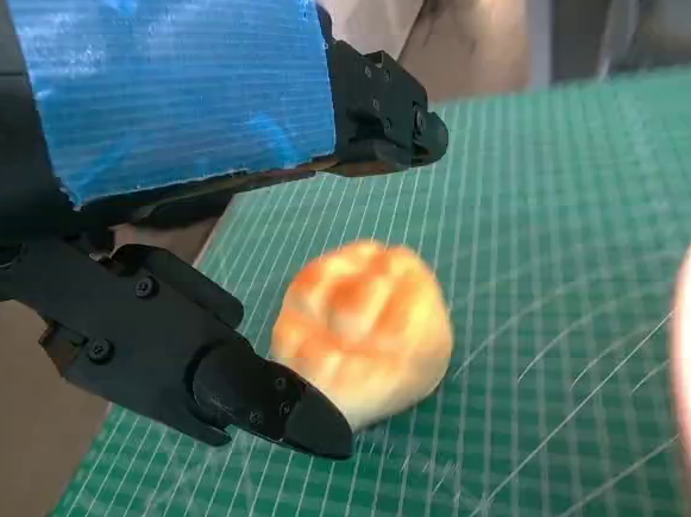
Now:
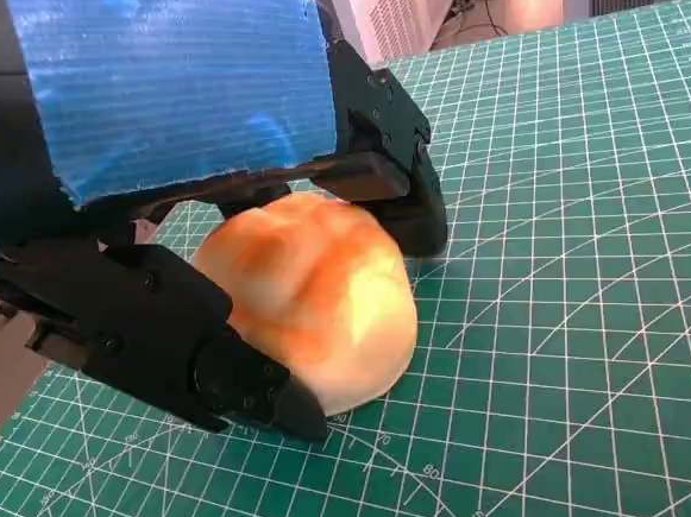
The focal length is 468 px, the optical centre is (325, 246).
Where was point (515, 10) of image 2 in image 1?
[480, 21]
